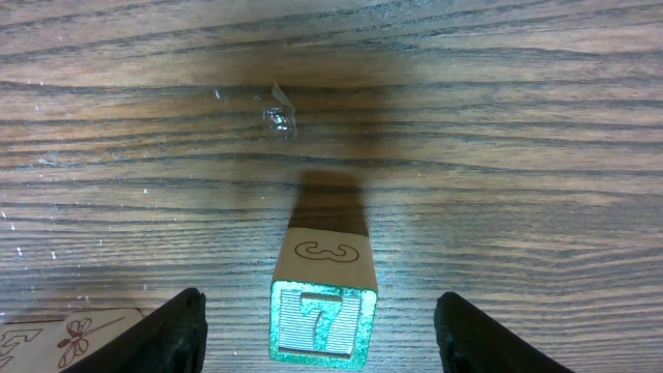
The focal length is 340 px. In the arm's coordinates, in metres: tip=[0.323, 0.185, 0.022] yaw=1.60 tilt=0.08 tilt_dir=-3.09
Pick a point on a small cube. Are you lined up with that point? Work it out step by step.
Small cube: at (323, 281)
Spot straight below the gripper: (328, 308)
Gap right in the image ≈ -0.002 m
Gap up in the image ≈ 0.010 m
Image right, in the arm's axes = (cos(yaw), sin(yaw)) = (cos(1.60), sin(1.60)) = (-0.029, 1.000)
Image up, in the arm's axes = (-sin(yaw), cos(yaw)) = (-1.000, -0.029)
Move = gap right * image right + gap up * image up = -0.002 * (-0.029, 1.000) + 0.010 * (-1.000, -0.029) = (-0.010, -0.002) m
New position = tip + move = (0.323, 0.185) + (-0.010, -0.002) = (0.313, 0.183) m
Distance to move = sqrt((-0.010)^2 + (-0.002)^2) = 0.010 m
Lined up (within 0.02 m)? 0.010 < 0.02, so yes
